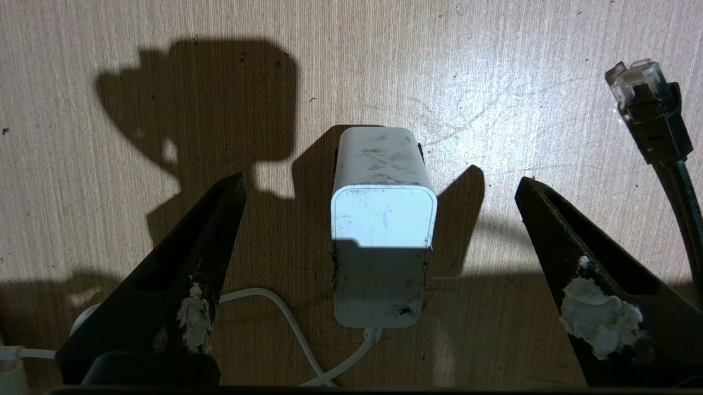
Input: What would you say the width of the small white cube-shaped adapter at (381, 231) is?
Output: 27 mm
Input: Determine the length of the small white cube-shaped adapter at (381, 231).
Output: 64 mm
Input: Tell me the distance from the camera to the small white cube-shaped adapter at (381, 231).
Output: 95 mm
